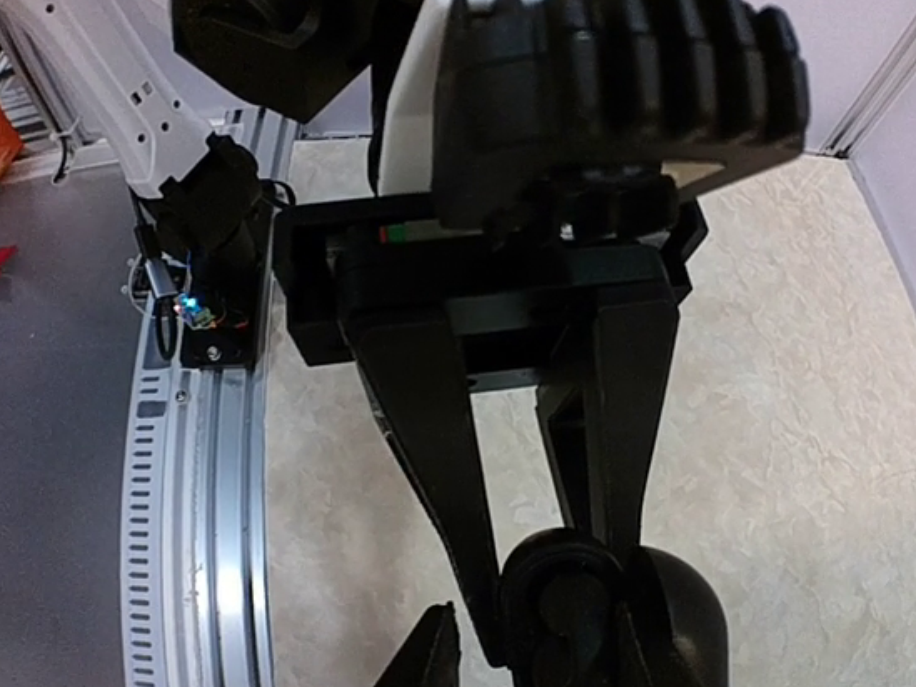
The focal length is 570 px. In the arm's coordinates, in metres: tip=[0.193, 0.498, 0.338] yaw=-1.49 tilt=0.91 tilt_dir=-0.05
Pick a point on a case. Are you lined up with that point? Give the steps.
Case: pixel (568, 639)
Where the gripper would land if lowered straight down: (534, 629)
Error right in the picture ~ 0.006 m
Error up in the picture ~ -0.002 m
Picture right, in the arm's axes = (cos(yaw), sin(yaw)) = (cos(-1.49), sin(-1.49)) = (0.081, -0.997)
Picture up, in the arm's axes = (-sin(yaw), cos(yaw)) = (0.997, 0.081)
Move = error right * picture right + error up * picture up = 0.006 * (0.081, -0.997) + (-0.002) * (0.997, 0.081) = (-0.002, -0.006) m
Goal = tip + move = (0.193, 0.498) + (-0.002, -0.006) = (0.191, 0.492) m
Distance to move = sqrt((-0.002)**2 + (-0.006)**2) = 0.006 m
Lined up (within 0.02 m)? 0.006 < 0.02, so yes
